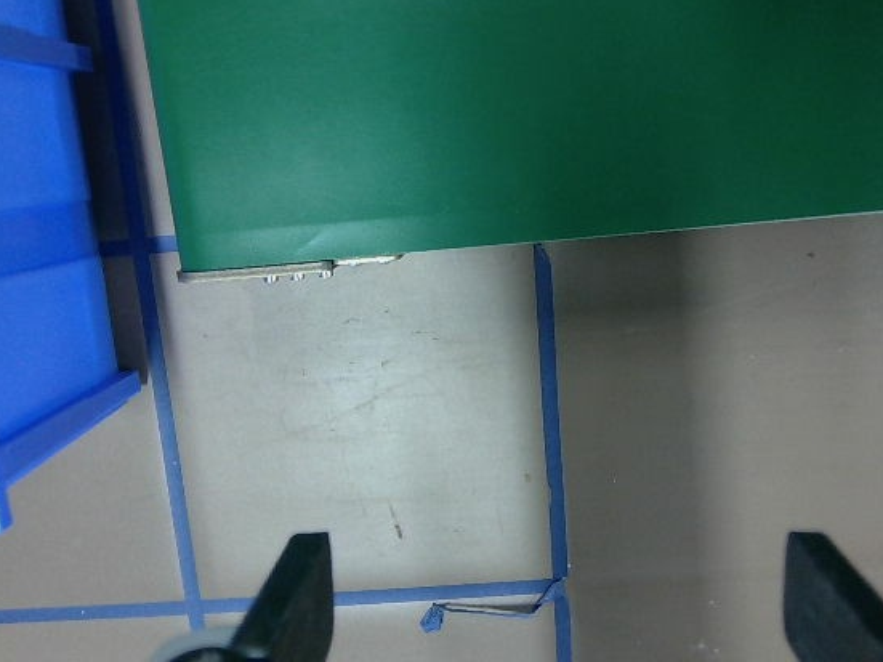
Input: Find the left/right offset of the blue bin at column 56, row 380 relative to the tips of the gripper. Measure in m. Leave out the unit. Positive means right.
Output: -0.249
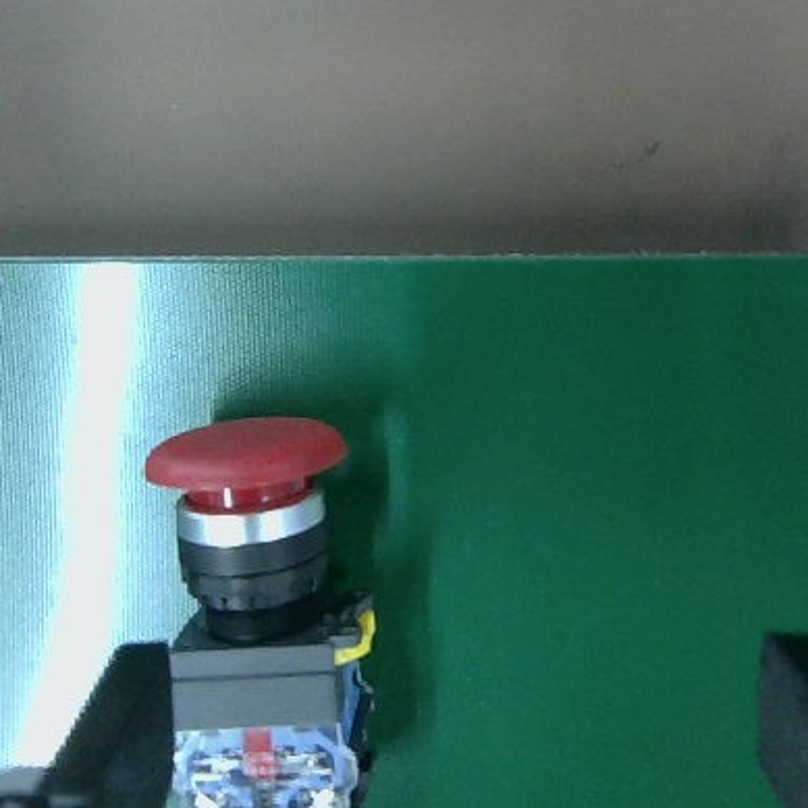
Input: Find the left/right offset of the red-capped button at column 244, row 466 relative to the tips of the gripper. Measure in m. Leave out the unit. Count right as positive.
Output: -0.039
